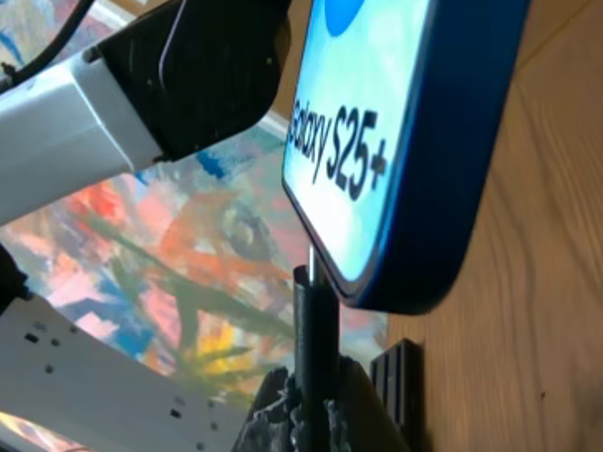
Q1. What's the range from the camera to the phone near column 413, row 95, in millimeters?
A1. 41 millimeters

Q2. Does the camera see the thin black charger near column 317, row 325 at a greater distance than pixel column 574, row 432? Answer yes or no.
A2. No

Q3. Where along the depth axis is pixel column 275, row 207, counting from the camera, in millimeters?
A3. 1005 millimeters

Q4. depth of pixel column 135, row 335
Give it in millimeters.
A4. 1333 millimeters

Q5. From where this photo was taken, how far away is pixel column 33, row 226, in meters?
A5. 1.153 meters

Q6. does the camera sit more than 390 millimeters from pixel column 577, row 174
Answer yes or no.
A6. Yes

